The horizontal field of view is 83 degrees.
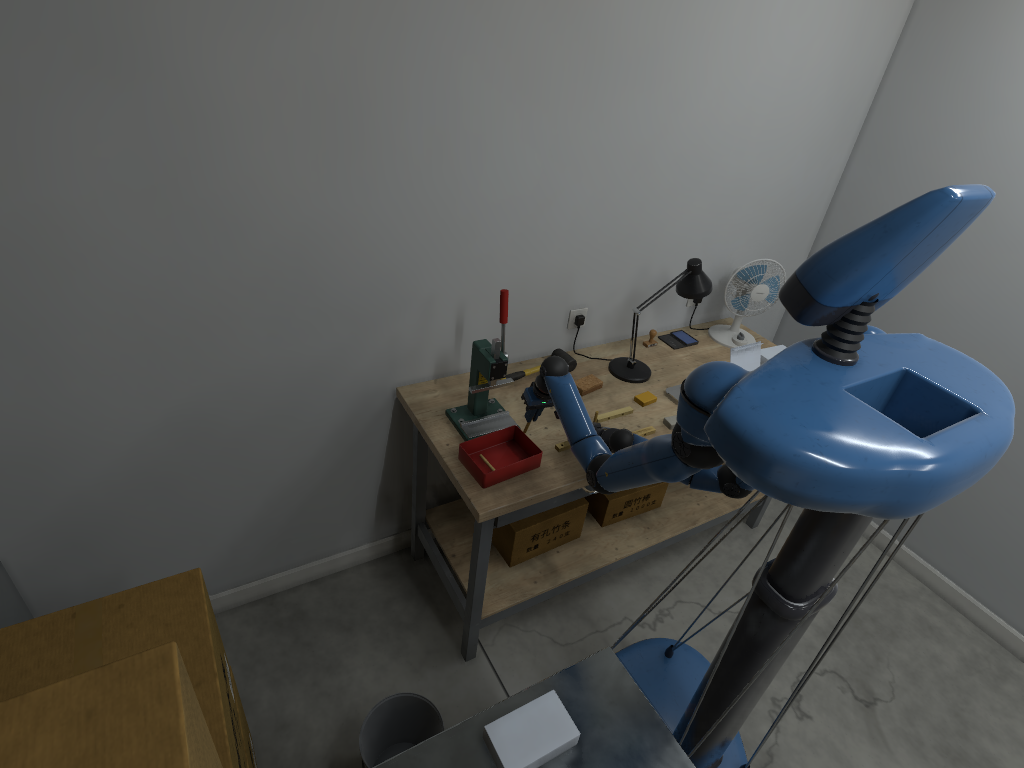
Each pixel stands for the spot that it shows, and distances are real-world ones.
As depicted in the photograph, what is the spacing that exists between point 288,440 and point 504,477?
76.9 centimetres

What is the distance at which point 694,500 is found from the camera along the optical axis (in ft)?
8.616

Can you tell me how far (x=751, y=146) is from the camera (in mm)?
2272

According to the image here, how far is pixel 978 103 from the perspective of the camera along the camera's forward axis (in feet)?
7.129

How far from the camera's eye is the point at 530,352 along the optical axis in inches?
89.89

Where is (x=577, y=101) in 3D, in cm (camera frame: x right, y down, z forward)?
(20.2, -87.2, 179.5)

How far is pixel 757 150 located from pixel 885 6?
69.5cm

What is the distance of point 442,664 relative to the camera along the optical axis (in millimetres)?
2123

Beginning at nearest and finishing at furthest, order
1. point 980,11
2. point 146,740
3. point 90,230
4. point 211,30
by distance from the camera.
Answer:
point 146,740 < point 211,30 < point 90,230 < point 980,11

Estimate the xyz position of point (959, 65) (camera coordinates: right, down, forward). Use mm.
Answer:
(1692, -1205, 2200)

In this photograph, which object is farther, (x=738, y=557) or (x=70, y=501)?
(x=738, y=557)

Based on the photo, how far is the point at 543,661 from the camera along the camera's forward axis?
2175 millimetres

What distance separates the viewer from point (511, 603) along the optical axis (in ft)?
6.832

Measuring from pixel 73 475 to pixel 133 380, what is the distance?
0.345 metres

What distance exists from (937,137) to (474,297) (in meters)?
1.963

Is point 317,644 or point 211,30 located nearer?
point 211,30

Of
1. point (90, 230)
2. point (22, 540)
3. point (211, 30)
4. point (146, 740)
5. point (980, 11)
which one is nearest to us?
point (146, 740)

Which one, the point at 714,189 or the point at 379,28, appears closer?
the point at 379,28

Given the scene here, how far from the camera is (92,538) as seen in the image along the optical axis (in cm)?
178.1

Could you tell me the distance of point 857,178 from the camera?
102.37 inches

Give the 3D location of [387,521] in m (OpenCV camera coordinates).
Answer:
(-0.514, 0.568, 2.403)

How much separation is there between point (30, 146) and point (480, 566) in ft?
5.058

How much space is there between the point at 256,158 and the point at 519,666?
1.873 m
